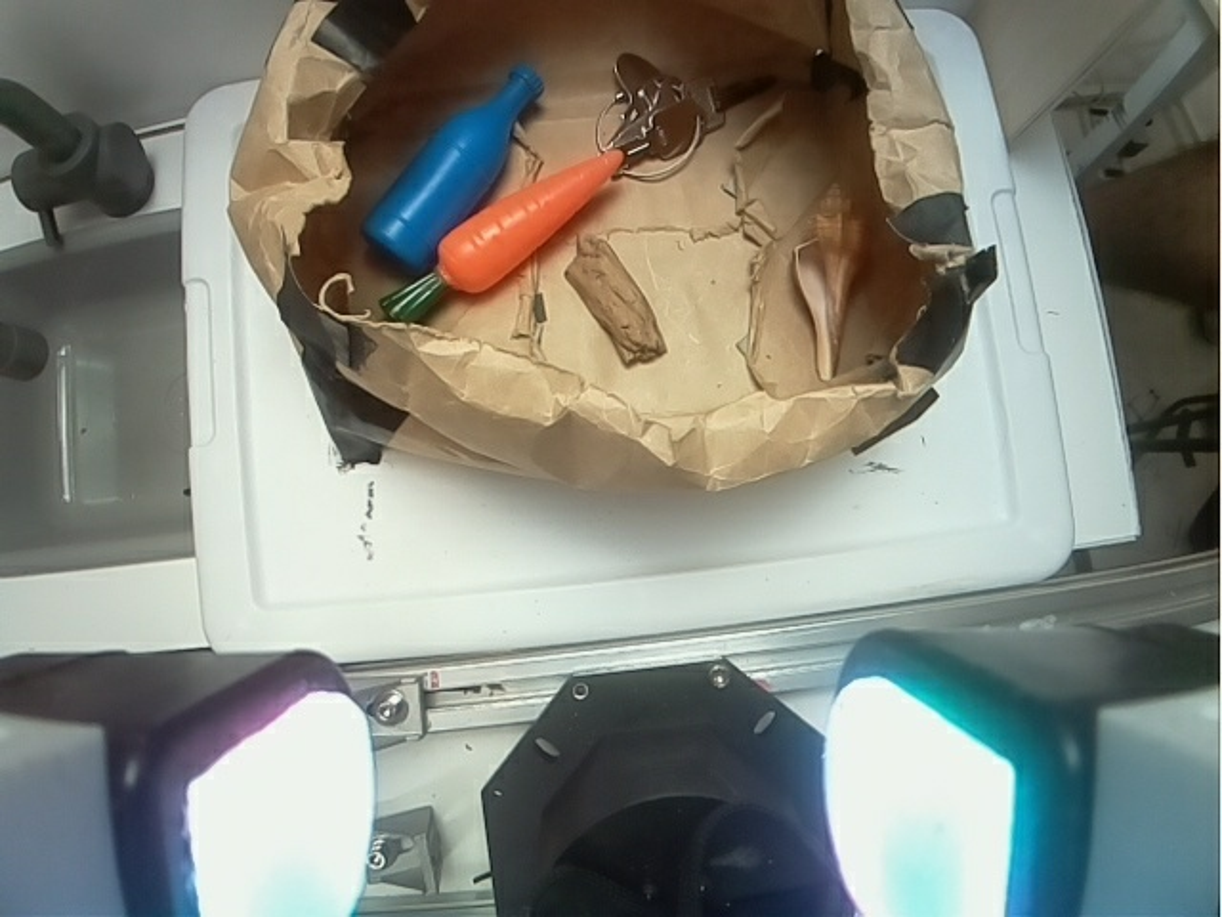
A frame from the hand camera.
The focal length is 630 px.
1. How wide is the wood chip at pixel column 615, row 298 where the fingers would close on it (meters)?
0.026 meters
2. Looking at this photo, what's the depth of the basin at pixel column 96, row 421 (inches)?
11.9 inches
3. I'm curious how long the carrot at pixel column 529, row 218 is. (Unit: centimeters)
9.9 centimeters
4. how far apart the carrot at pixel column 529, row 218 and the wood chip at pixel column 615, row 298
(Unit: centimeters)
5.3 centimeters
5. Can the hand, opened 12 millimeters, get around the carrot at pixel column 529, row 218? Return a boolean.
False
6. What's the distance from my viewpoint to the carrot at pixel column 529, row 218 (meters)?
0.281 meters
